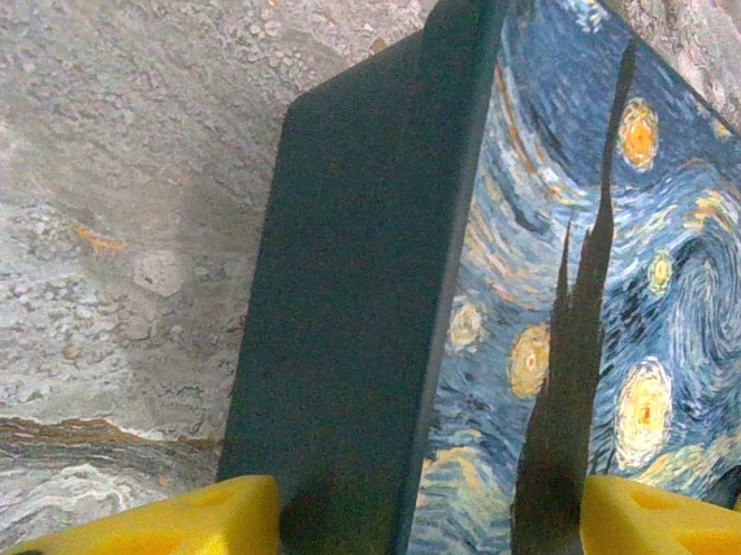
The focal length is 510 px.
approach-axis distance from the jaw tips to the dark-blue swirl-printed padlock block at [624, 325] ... 0.7 inches
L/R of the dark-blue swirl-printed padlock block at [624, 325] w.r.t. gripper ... Right
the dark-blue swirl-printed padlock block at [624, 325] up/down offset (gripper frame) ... 1.1 inches up
